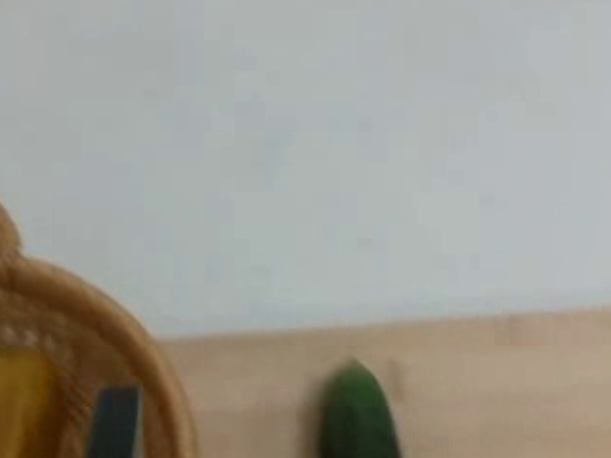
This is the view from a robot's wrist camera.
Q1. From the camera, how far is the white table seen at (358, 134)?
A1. approximately 69.1cm

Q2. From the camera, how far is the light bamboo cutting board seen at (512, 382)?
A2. approximately 58.3cm

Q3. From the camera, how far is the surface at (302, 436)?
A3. approximately 56.3cm

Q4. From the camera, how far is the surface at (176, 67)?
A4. approximately 72.3cm

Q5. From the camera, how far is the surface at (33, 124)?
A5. approximately 69.5cm

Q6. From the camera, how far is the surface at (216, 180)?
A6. approximately 67.0cm

